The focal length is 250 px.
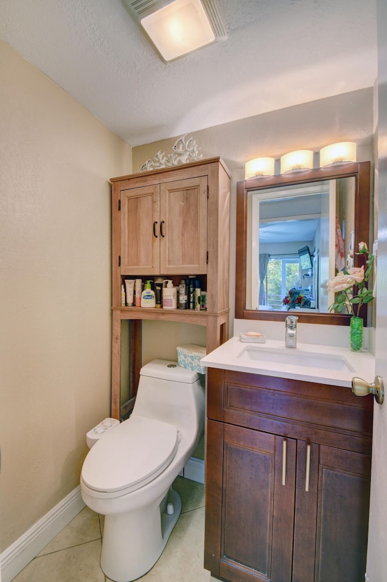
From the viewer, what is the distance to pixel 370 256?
1.24 m

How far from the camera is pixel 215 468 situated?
1077 millimetres

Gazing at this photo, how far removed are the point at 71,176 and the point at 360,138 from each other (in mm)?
1586

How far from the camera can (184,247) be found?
1496mm

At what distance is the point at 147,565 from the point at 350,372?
1.27 meters

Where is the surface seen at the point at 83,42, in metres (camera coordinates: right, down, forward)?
(-0.48, -1.09, 1.10)

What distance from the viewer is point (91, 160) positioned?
155 centimetres

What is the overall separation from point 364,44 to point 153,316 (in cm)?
166

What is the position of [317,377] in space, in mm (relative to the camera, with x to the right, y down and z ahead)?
(443, 311, 894)

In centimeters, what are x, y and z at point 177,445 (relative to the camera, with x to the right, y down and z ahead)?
(-8, 81, 131)

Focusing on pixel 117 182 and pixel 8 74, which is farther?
pixel 117 182

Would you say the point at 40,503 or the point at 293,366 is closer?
the point at 293,366

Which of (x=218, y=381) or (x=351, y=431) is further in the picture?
(x=218, y=381)

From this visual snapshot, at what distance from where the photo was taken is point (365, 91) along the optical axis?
51.8 inches

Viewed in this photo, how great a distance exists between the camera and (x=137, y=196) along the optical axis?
5.33 feet

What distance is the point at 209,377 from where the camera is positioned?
3.60 feet

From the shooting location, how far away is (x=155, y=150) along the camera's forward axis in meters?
1.84

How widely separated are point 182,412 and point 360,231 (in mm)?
1403

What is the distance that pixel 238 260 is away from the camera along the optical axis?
1585mm

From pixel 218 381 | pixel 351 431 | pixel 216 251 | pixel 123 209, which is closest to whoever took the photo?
pixel 351 431

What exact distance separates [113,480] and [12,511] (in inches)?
21.4

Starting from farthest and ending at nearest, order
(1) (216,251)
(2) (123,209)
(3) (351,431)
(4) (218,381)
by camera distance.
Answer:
1. (2) (123,209)
2. (1) (216,251)
3. (4) (218,381)
4. (3) (351,431)

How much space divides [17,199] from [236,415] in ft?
4.48
